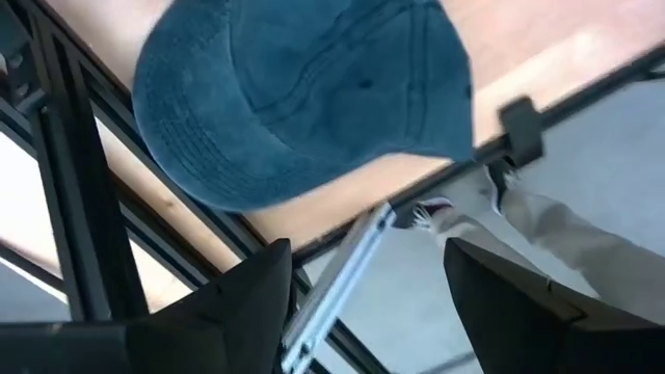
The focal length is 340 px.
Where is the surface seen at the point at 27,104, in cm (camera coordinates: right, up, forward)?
(-16.3, 4.6, 17.7)

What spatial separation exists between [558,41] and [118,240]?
31.3 centimetres

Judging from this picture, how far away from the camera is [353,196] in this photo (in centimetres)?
28.9

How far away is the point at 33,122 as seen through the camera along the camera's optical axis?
0.580ft

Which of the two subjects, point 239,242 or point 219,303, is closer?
point 219,303

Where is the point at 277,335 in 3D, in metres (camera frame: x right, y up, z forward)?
(-0.015, -0.039, 0.090)

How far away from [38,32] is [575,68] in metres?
0.356

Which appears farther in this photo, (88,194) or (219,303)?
(88,194)

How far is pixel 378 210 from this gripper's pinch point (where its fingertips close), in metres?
0.188

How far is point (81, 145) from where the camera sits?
0.585 ft

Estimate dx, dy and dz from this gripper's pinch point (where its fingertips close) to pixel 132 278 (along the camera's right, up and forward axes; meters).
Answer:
(-0.108, -0.024, 0.052)

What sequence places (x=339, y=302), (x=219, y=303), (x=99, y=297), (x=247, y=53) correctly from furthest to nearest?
(x=339, y=302) > (x=247, y=53) > (x=99, y=297) > (x=219, y=303)

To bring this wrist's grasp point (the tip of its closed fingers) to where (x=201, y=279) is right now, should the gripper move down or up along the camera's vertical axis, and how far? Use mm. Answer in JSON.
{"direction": "down", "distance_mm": 59}

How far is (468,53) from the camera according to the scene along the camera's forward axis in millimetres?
241

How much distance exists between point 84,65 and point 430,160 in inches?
9.90

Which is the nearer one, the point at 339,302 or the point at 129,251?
the point at 129,251

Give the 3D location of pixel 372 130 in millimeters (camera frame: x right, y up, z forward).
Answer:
(24, 39, 219)

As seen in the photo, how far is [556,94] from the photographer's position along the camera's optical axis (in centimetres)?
26.4

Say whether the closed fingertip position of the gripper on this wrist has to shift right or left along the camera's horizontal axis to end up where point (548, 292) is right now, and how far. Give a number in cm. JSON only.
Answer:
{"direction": "right", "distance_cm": 3.3}

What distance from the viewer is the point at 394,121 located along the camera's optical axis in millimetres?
219

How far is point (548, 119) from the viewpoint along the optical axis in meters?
0.274

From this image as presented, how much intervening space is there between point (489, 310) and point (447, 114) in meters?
0.166

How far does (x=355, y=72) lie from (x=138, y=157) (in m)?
0.163

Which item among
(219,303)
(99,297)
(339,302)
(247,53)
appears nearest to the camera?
(219,303)

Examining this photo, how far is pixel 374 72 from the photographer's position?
22.5 cm

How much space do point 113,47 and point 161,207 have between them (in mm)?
120

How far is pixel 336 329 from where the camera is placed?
35.1 cm
